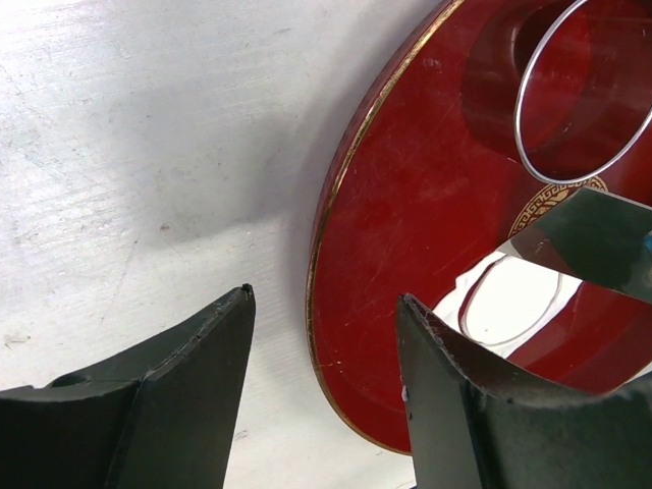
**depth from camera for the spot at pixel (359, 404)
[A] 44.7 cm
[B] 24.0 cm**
[B]

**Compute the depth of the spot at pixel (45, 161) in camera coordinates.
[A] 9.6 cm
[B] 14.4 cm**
[B]

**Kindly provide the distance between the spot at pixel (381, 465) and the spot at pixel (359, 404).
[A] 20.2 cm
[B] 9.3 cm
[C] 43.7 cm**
[B]

